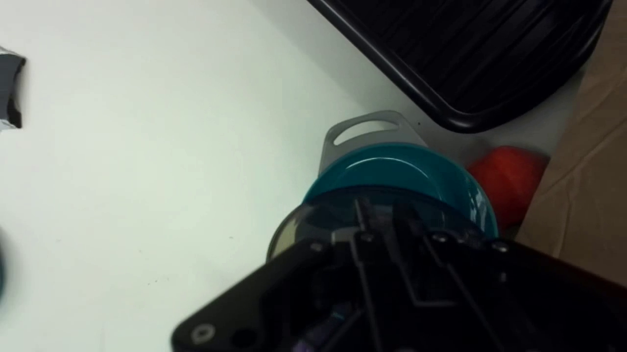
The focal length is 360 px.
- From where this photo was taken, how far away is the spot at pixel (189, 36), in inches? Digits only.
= 11.4
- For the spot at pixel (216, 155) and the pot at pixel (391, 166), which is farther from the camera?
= spot at pixel (216, 155)
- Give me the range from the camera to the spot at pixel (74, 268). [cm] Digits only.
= 32.2
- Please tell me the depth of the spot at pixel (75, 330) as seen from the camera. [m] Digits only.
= 0.329
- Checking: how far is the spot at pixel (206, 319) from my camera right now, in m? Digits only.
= 0.089
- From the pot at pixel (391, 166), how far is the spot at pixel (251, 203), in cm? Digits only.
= 13.7
